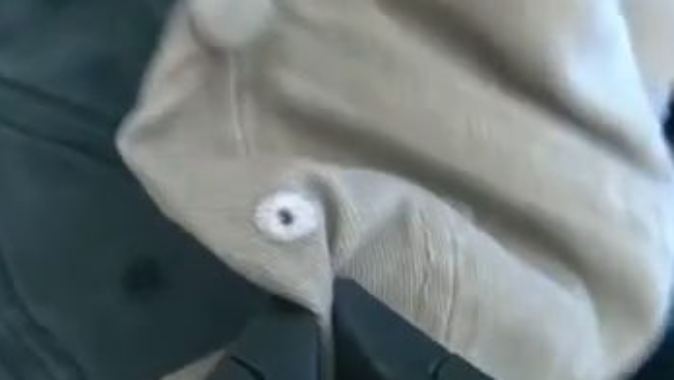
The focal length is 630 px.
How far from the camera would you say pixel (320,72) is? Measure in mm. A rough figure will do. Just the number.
133
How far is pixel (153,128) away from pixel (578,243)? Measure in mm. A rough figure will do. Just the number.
95
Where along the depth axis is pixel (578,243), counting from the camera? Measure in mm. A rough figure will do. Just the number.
146
